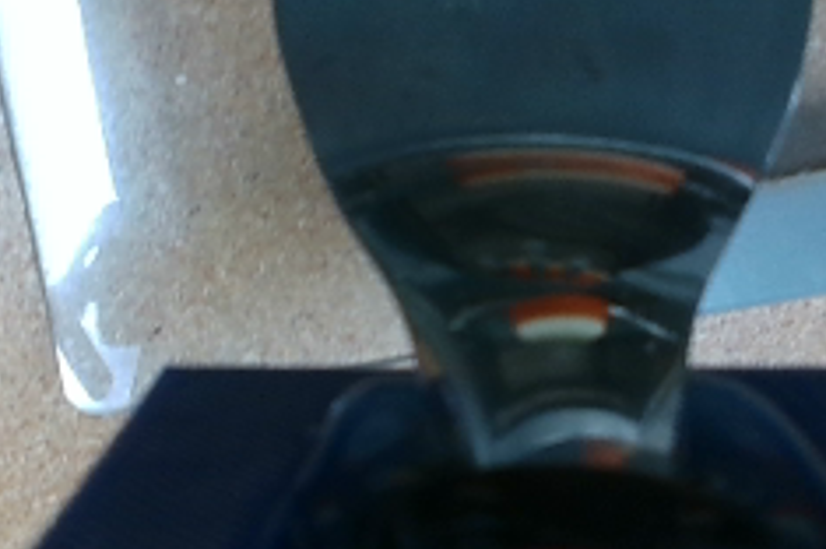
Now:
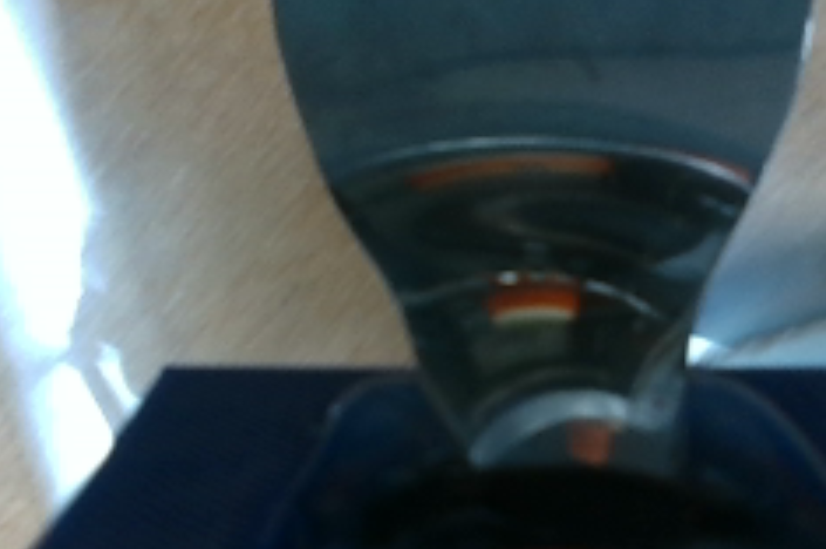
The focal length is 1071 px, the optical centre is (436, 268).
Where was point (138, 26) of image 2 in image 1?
out of view
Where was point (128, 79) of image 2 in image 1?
out of view
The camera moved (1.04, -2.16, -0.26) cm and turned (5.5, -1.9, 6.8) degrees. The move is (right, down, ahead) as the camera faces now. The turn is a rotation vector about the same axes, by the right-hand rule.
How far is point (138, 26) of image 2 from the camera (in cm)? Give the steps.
In image 1: out of view, so can't triangulate
Estimated depth ≈ 24.4 cm
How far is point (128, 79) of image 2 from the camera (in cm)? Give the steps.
In image 1: out of view, so can't triangulate
Estimated depth ≈ 24.5 cm
